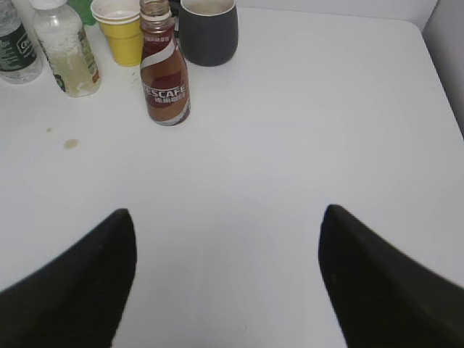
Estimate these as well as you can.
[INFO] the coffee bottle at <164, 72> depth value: 39.7 centimetres
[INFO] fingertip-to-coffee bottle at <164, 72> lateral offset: Left 6.8 centimetres
